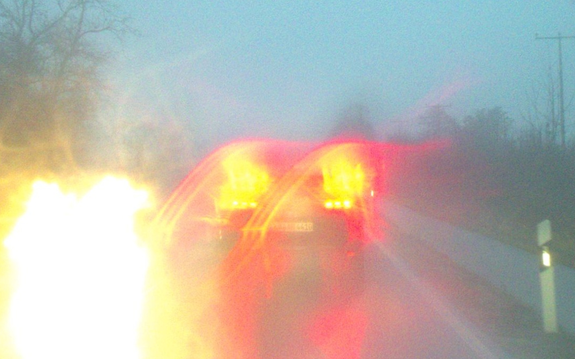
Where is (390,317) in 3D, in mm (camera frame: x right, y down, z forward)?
(1166, 1549, 20723)

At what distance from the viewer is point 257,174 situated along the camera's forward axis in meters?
20.9

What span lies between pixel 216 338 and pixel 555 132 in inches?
1230

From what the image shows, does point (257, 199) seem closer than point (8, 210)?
Yes

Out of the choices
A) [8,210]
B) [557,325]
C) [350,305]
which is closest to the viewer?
[557,325]

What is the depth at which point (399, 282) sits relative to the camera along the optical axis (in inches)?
820

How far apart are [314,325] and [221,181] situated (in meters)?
1.96

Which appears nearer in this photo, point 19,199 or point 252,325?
point 252,325

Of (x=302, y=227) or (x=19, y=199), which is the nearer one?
(x=302, y=227)

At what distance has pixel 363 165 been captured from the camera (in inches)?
815

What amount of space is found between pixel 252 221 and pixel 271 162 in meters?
0.70

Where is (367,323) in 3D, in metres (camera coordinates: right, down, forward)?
(0.91, 1.64, 20.92)

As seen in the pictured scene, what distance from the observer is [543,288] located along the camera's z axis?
17106mm

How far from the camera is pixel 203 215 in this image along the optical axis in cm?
2098

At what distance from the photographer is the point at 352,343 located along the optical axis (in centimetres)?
2080

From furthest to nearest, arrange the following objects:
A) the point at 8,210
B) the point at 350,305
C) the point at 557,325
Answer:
the point at 8,210, the point at 350,305, the point at 557,325

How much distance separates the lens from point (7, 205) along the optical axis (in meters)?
52.4

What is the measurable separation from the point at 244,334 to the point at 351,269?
141cm

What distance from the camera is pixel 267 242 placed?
20891 mm

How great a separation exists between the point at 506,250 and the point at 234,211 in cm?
463

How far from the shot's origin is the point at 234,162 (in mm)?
20962

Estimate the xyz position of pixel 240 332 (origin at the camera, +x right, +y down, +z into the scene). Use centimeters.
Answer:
(-54, 173, 2087)

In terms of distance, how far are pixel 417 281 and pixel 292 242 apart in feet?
4.86
